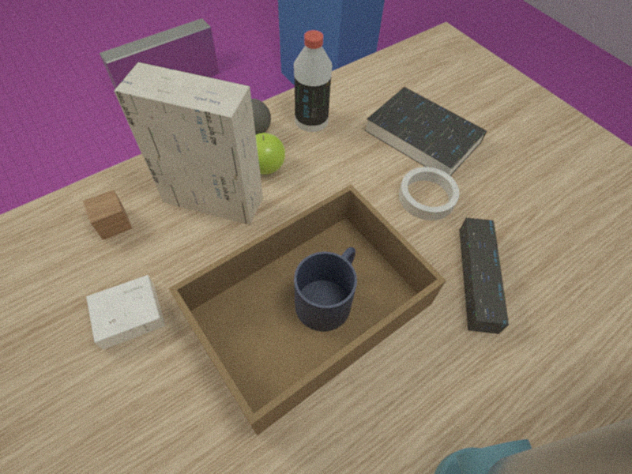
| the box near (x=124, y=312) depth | 578 mm. |
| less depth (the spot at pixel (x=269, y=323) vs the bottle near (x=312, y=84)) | The spot at pixel (x=269, y=323). |
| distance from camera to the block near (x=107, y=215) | 642 mm. |
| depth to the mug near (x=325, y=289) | 630 mm. |
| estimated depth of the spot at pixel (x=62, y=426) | 526 mm. |
